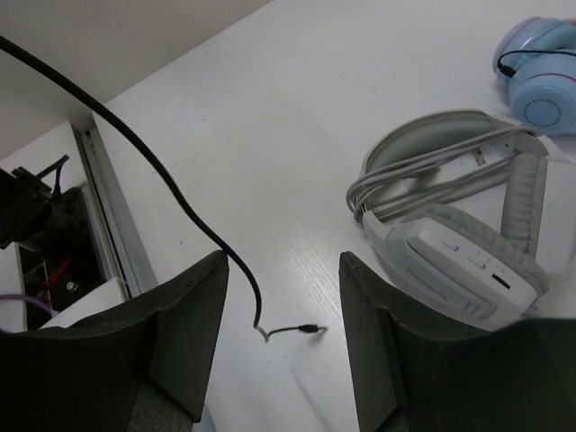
Sideways distance, fingertips to the headphones at (535,56)?
right by 0.248 m
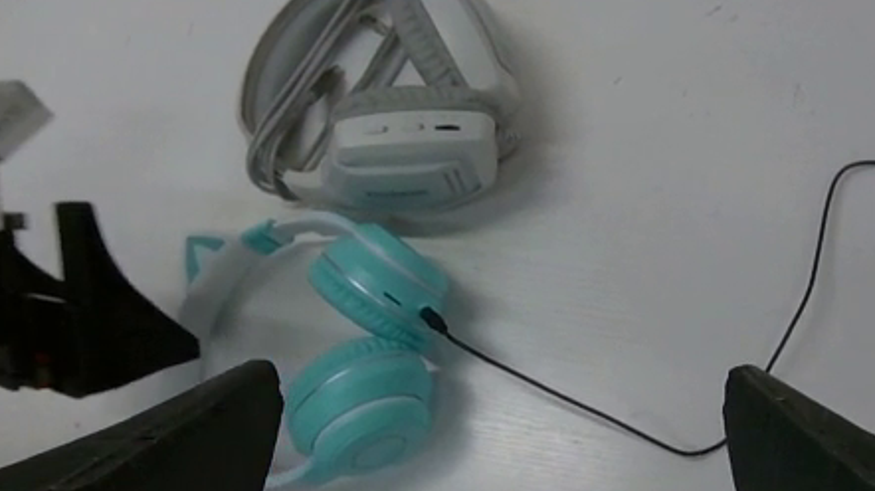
Sideways distance, fingertips to the grey-white headphones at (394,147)?
left by 0.073 m
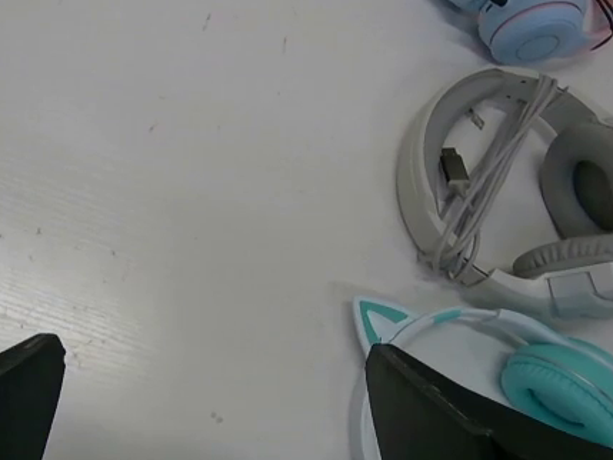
Sideways distance, fingertips to the headphones at (607,175)?
right by 0.282 m
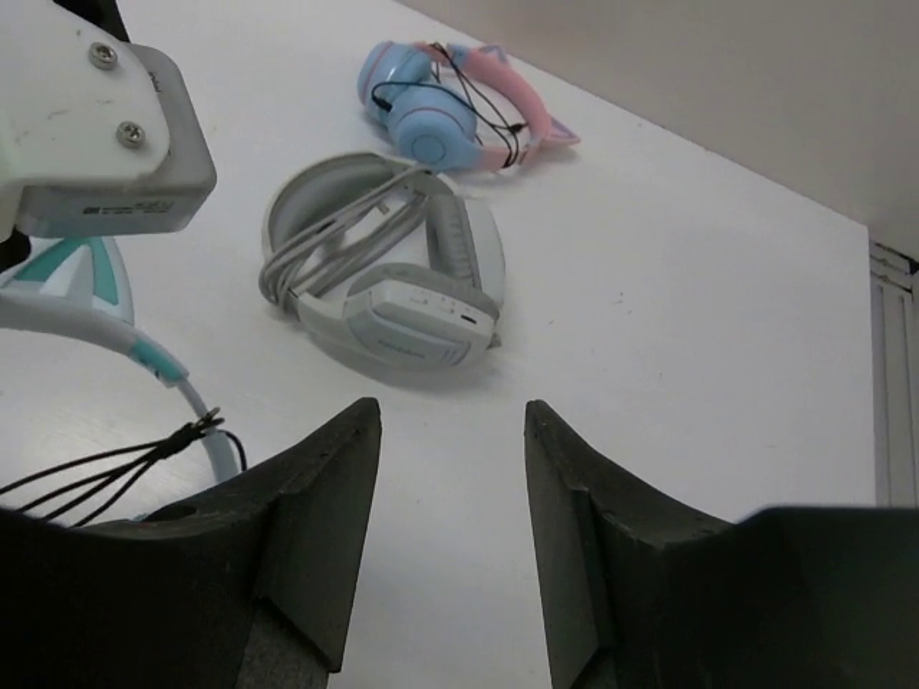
Sideways distance, fingertips to the headphones at (407,315)?
left by 0.042 m
